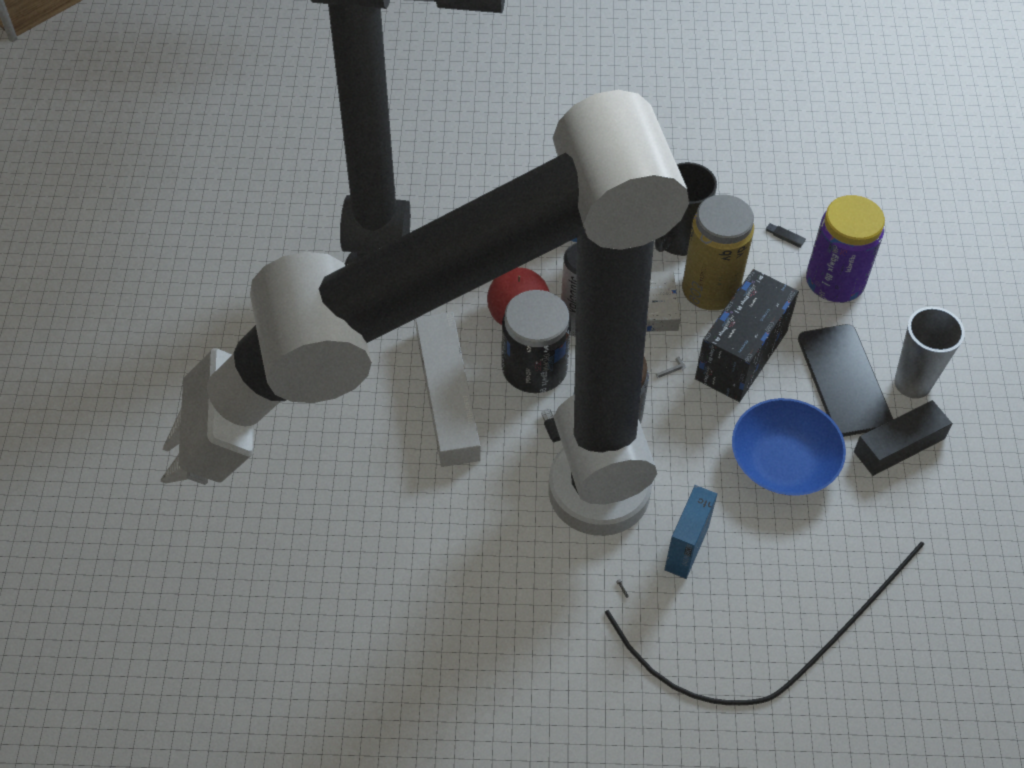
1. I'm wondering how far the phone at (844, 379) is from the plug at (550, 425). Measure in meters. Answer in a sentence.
It's about 0.37 metres.
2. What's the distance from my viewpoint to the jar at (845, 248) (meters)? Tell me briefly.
About 1.79 metres from the camera.
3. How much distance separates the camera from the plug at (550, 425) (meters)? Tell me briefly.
About 1.76 metres.
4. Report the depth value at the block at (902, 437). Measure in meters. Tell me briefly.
About 1.72 metres from the camera.
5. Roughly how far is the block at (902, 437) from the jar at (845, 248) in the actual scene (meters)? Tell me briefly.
Roughly 0.24 metres.
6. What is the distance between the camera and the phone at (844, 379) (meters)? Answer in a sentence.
Its depth is about 1.80 metres.
